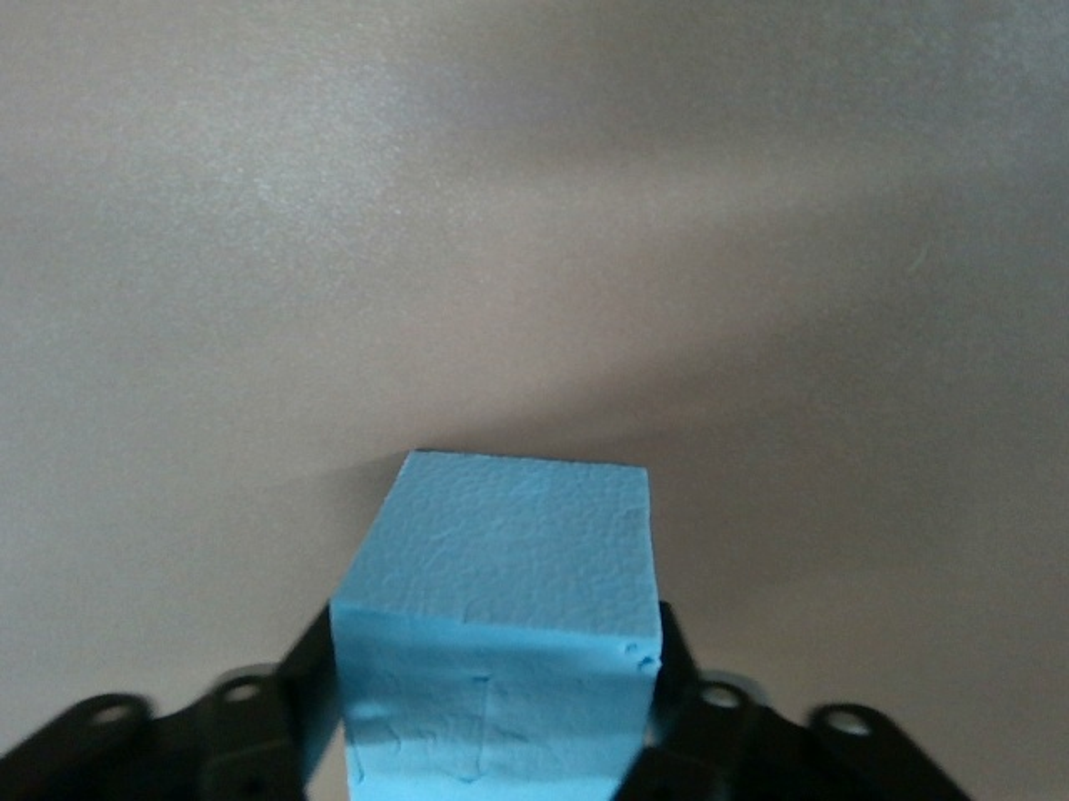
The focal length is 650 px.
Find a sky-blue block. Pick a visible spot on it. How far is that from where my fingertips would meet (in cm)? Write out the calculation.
Where the fingertips would meet: at (499, 652), depth ≈ 16.4 cm
Sky-blue block: at (495, 618), depth ≈ 11.1 cm
Forward = object depth - fingertip depth = 11.1 - 16.4 = -5.3 cm
Right of the fingertips ≈ 0.3 cm
Down from the fingertips ≈ -2.6 cm
Straight-line distance = √(forward² + right² + down²) = √((-5.3)² + 0.3² + (-2.6)²) = 5.9 cm
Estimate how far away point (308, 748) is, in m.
0.127
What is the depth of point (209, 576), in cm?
18.0
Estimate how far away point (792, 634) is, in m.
0.173
